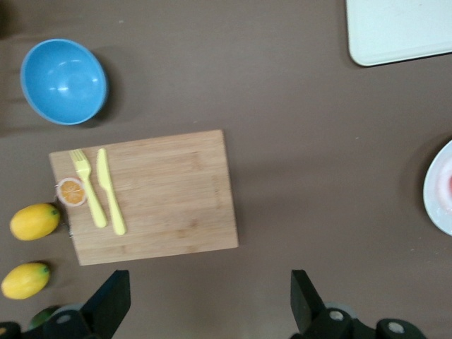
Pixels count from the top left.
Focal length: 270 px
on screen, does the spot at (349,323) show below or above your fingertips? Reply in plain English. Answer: In the picture, the spot at (349,323) is below the fingertips.
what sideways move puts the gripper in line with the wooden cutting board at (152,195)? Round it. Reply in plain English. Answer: 14 cm to the left, roughly.
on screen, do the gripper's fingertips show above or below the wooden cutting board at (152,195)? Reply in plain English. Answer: In the frame, the gripper's fingertips are below the wooden cutting board at (152,195).
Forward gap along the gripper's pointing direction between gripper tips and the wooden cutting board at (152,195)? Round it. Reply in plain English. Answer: 37 cm ahead.
